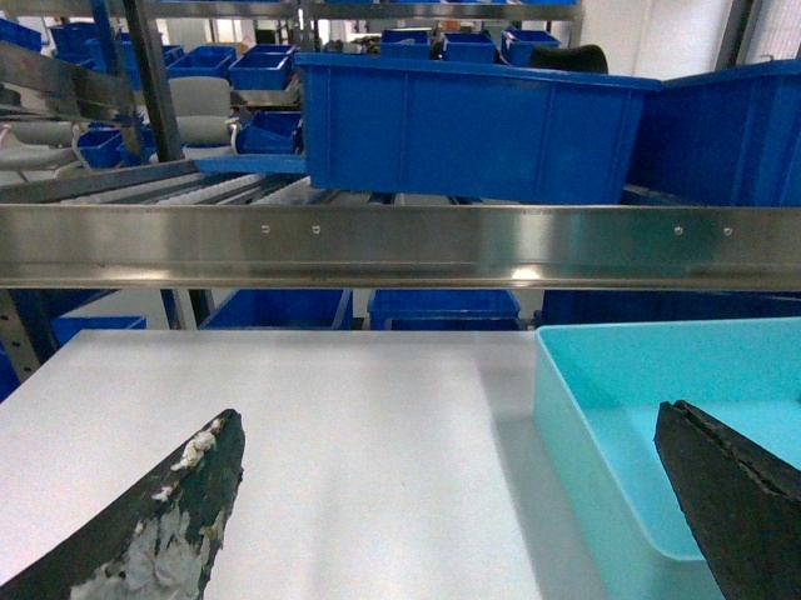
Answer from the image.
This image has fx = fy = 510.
### Is the light turquoise blue bin at (623, 506) less than 0.52 m away from the gripper tips or not?
yes

